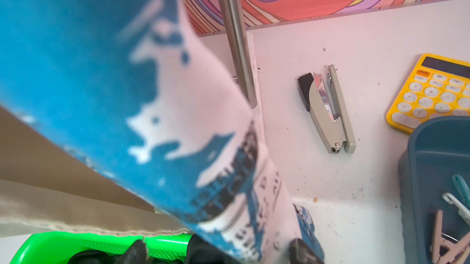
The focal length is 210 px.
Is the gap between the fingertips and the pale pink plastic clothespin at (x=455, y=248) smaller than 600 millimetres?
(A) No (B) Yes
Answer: B
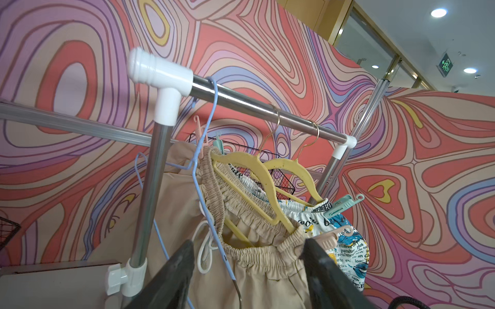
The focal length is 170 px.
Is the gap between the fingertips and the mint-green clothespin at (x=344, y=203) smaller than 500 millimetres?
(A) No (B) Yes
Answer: B
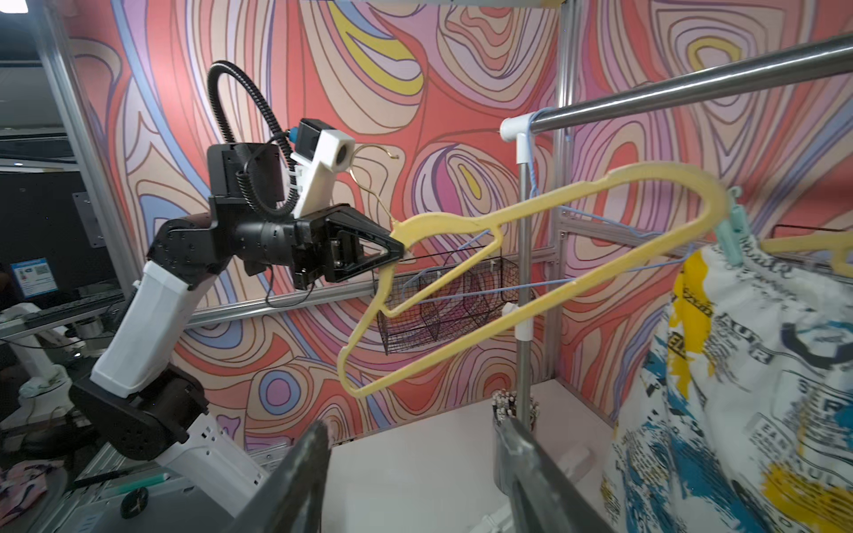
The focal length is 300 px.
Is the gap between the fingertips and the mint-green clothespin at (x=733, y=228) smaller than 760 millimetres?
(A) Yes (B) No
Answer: A
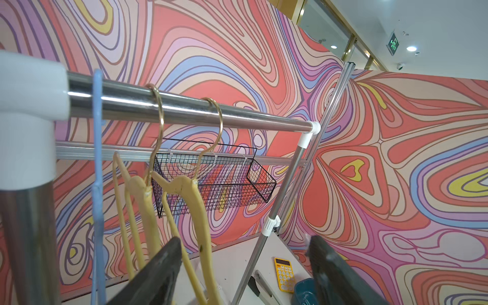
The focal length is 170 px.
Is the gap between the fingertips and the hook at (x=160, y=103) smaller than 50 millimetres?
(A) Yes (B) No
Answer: B
